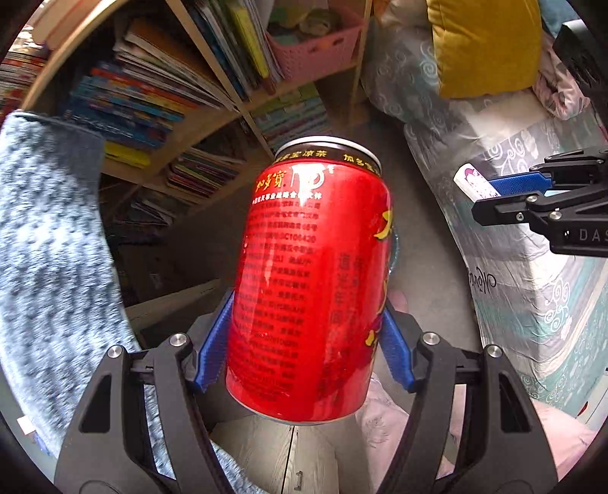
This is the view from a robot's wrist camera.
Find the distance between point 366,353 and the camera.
Approximately 3.1 in.

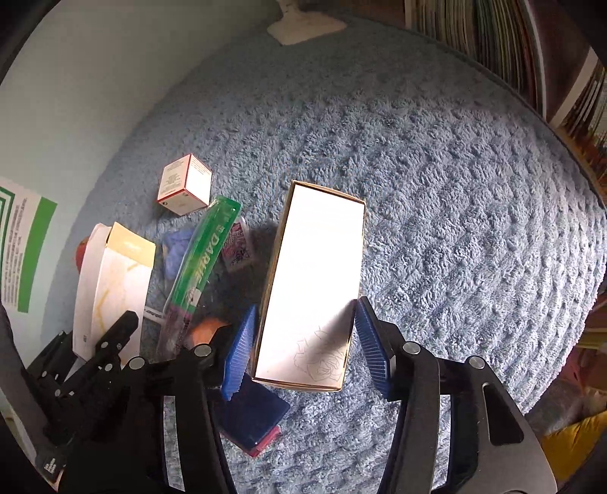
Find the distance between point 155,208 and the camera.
Approximately 7.6 in.

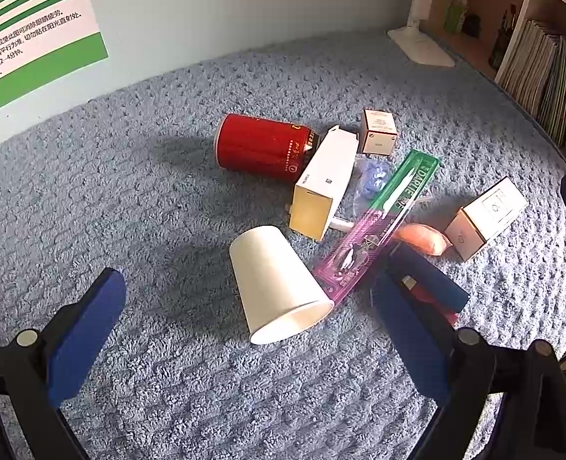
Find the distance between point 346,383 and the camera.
Approximately 9.9 in.

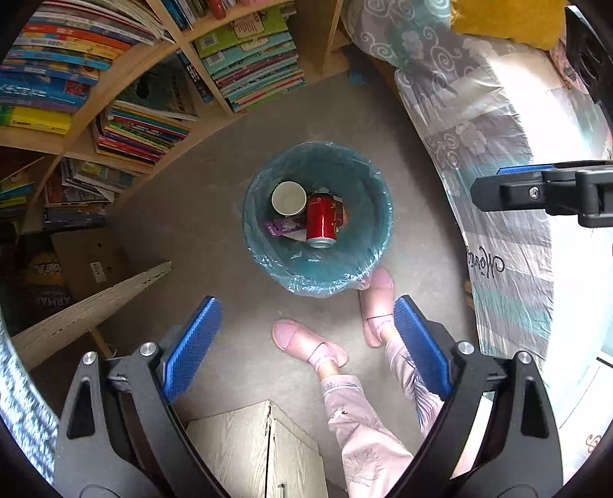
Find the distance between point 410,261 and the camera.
Approximately 26.6 in.

